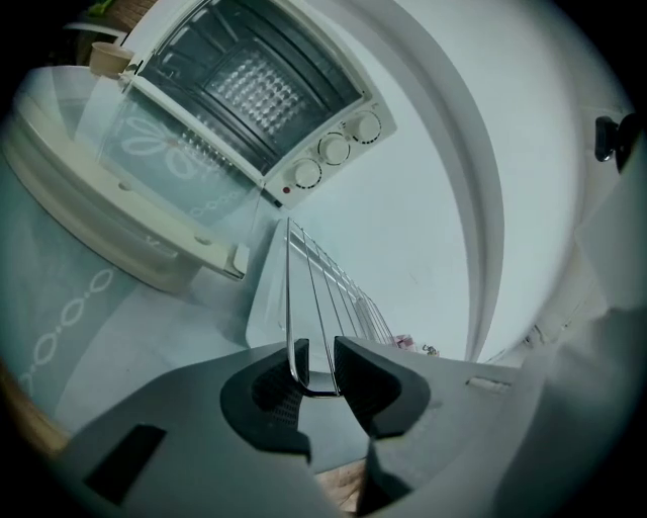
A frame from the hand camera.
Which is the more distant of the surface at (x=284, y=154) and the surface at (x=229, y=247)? the surface at (x=284, y=154)
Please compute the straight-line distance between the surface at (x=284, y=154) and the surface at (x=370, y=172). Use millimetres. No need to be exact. ~427 mm
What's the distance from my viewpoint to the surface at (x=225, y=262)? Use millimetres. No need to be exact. ~76 mm
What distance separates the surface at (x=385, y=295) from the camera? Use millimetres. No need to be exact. ~869 mm
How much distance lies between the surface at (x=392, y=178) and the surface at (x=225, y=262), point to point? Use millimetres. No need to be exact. ~655 mm
